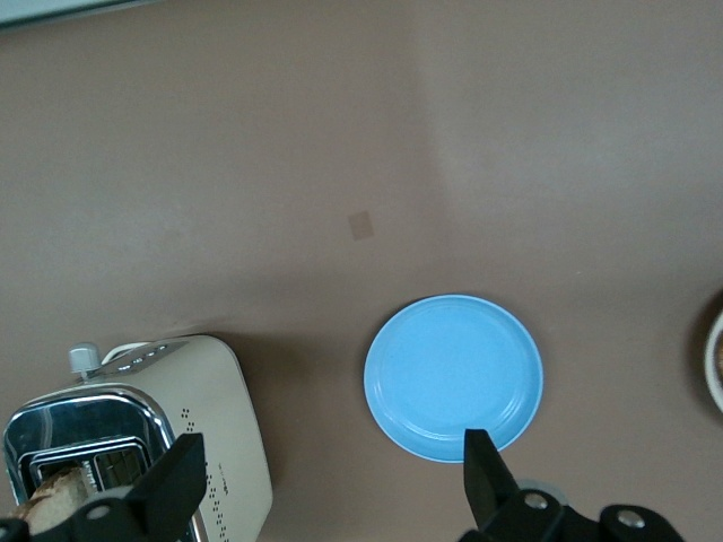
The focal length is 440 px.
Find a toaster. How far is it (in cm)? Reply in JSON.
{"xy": [162, 390], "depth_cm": 37.6}
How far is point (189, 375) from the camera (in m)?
0.417
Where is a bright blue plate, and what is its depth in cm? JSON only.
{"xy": [453, 367], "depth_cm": 50.3}
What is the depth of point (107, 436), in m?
0.354
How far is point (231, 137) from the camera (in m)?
0.493
